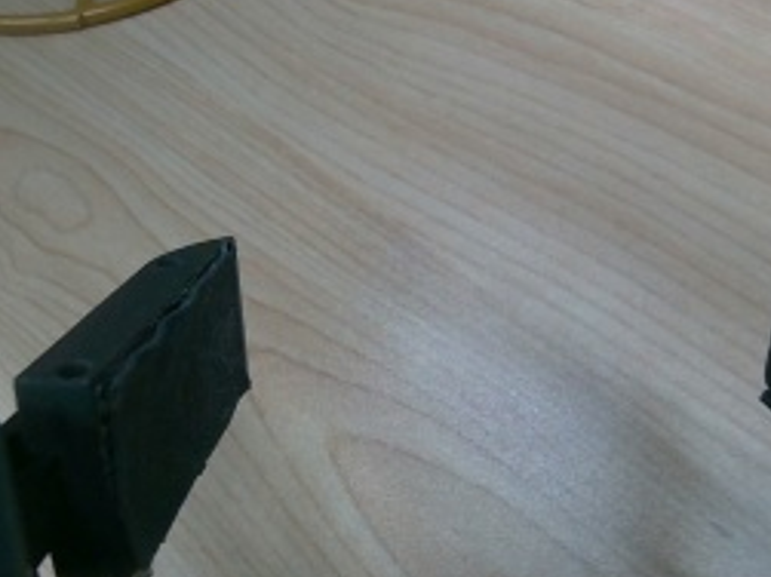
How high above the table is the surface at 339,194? approximately 0 mm
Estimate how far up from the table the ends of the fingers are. approximately 34 mm
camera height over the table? approximately 137 mm
